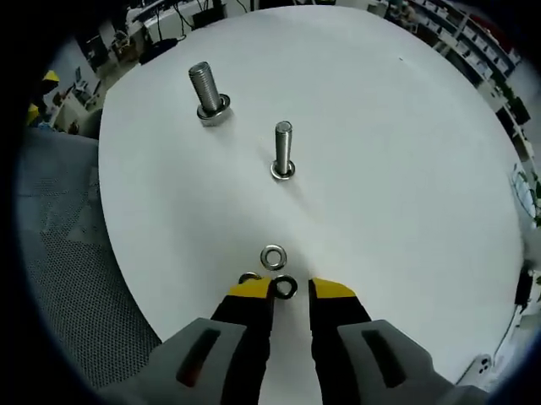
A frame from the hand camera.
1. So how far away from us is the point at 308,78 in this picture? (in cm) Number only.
18.7
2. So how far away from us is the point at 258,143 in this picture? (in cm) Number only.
15.6
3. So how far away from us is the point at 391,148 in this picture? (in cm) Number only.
16.0
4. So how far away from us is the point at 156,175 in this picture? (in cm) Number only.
14.7
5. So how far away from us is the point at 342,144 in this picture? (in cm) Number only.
15.8
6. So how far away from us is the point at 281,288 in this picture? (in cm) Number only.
12.3
